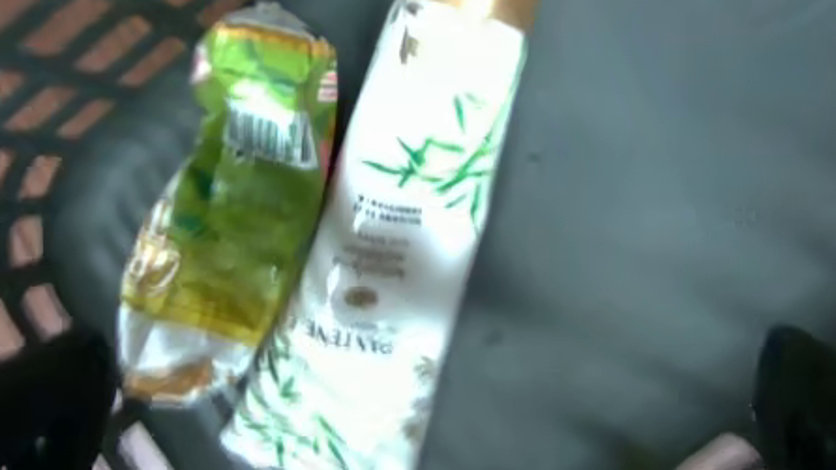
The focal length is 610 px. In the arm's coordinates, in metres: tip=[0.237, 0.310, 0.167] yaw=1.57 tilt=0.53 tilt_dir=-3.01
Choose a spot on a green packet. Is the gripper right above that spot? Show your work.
Green packet: at (227, 229)
Where the gripper would land: (446, 269)
Error right in the picture ≈ -0.069 m
Error up in the picture ≈ 0.013 m
Picture right, in the arm's axes = (cos(yaw), sin(yaw)) = (cos(1.57), sin(1.57)) = (0.001, 1.000)
Picture up, in the arm's axes = (-sin(yaw), cos(yaw)) = (-1.000, 0.001)
Move = error right * picture right + error up * picture up = -0.069 * (0.001, 1.000) + 0.013 * (-1.000, 0.001) = (-0.013, -0.069) m
New position = tip + move = (0.237, 0.310) + (-0.013, -0.069) = (0.224, 0.241) m
Length of the move = sqrt((-0.013)^2 + (-0.069)^2) = 0.070 m
Lined up (within 0.02 m)? 0.070 >= 0.02, so no
